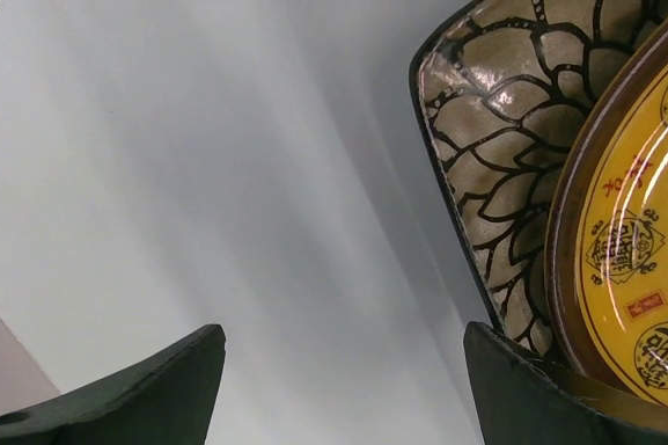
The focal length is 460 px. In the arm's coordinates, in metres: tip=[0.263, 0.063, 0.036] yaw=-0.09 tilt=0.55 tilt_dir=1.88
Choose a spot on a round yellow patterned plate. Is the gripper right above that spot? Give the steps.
Round yellow patterned plate: pixel (631, 240)
Going straight down, the gripper lands at: (360, 296)
Error right in the image ≈ 0.082 m
Error up in the image ≈ 0.032 m
Image right, in the arm's axes = (cos(yaw), sin(yaw)) = (cos(-0.09), sin(-0.09)) = (0.996, -0.090)
Image up, in the arm's axes = (-sin(yaw), cos(yaw)) = (0.090, 0.996)
Move = error right * image right + error up * image up = 0.082 * (0.996, -0.090) + 0.032 * (0.090, 0.996) = (0.085, 0.024) m
New position = tip + move = (0.263, 0.063) + (0.085, 0.024) = (0.348, 0.087) m
Length of the move = sqrt(0.085^2 + 0.024^2) = 0.088 m
Lined up (within 0.02 m)? 0.088 >= 0.02, so no
